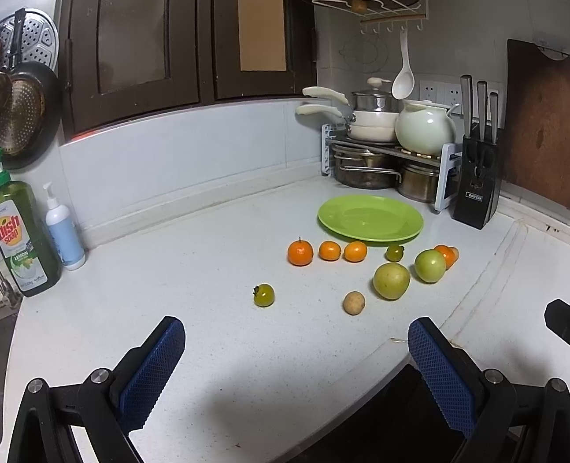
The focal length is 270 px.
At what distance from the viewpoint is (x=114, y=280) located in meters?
0.404

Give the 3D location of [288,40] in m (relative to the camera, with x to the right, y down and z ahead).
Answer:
(0.003, -0.598, 0.694)

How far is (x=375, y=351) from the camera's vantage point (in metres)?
0.265

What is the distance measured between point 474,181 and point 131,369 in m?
0.638

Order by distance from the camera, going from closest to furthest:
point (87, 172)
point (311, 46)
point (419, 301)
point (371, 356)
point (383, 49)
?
1. point (371, 356)
2. point (419, 301)
3. point (87, 172)
4. point (383, 49)
5. point (311, 46)

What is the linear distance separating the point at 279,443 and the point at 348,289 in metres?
0.229

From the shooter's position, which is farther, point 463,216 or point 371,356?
point 463,216

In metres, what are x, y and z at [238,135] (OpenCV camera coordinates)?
(-0.121, -0.244, 0.657)

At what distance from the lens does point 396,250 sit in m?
0.406

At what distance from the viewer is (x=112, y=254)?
1.582 ft

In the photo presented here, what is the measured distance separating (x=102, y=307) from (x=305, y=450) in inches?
13.78

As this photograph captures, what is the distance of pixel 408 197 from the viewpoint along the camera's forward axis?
0.660 meters

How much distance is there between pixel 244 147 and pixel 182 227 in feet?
0.867

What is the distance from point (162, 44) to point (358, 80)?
0.579 meters

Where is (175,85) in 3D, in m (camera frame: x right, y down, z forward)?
(-0.277, -0.365, 0.568)

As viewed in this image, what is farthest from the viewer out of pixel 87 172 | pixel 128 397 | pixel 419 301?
pixel 87 172

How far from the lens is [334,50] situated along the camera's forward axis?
2.298 ft

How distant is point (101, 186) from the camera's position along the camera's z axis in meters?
0.500

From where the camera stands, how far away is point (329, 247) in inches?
16.52

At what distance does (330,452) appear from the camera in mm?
192

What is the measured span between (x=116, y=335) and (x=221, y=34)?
0.719 meters

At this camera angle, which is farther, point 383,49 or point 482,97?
point 383,49

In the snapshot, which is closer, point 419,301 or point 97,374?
point 97,374
